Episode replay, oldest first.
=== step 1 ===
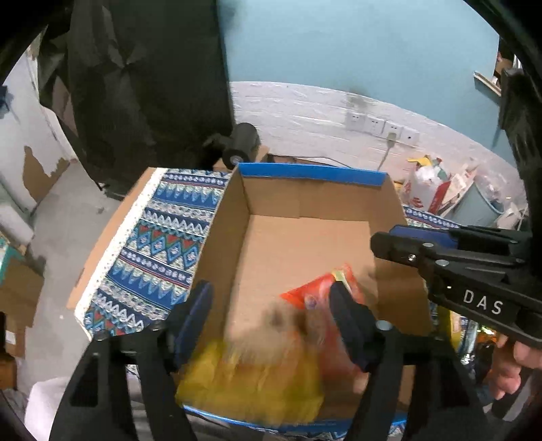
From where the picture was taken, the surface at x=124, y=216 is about 374mm away.
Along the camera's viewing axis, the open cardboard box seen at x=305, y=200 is 330mm out.
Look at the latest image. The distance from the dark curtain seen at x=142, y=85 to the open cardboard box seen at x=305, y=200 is 499mm.
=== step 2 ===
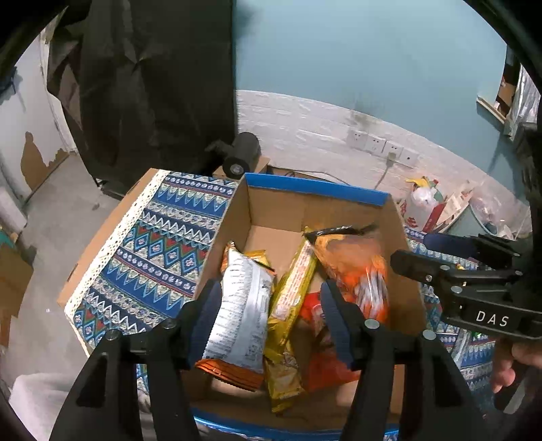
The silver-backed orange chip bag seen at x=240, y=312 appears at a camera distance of 183mm.
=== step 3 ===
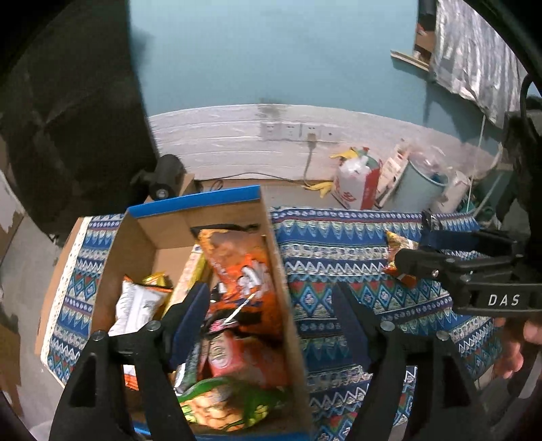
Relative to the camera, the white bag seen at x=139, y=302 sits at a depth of 209mm.
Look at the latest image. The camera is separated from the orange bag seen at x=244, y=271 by 220mm.
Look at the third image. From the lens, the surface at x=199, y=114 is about 739mm away.
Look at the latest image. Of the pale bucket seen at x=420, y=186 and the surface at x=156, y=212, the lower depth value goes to the surface at x=156, y=212.
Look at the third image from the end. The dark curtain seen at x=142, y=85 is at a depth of 359mm.
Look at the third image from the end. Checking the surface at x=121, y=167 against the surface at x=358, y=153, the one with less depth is the surface at x=121, y=167.
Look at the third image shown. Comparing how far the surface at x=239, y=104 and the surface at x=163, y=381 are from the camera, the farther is the surface at x=239, y=104.
